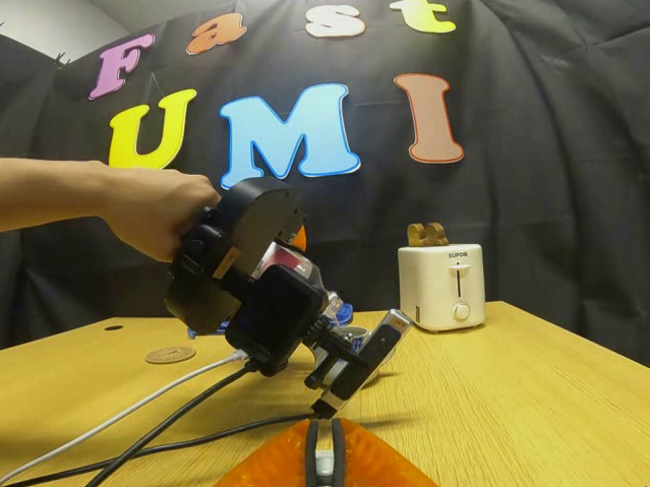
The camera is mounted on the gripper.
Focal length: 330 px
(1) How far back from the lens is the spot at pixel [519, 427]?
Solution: 196 millimeters.
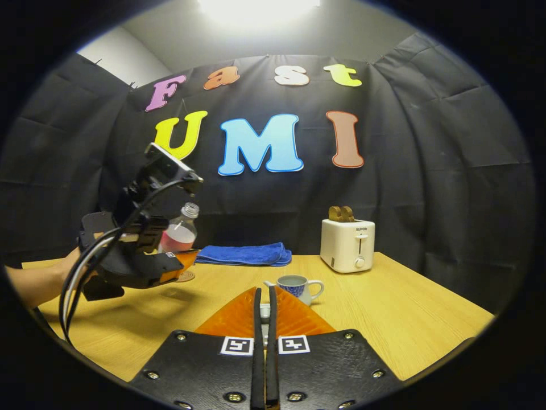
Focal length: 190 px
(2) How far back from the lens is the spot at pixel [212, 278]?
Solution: 461 millimeters.
